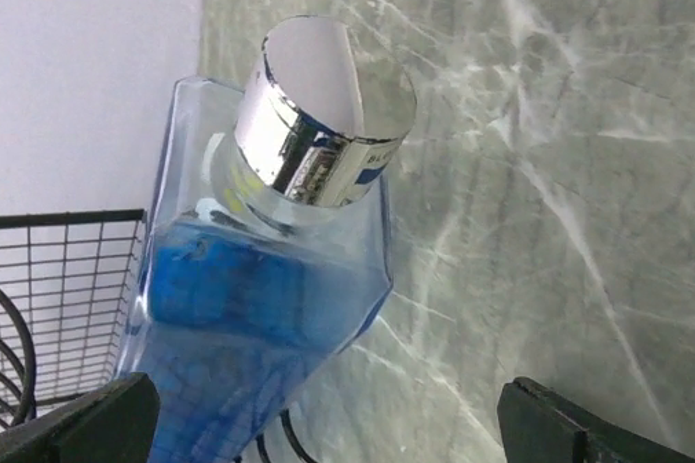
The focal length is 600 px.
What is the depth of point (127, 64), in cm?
32.3
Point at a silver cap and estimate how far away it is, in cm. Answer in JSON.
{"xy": [329, 101], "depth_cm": 11.5}
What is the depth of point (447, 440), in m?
0.184
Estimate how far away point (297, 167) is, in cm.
12.1
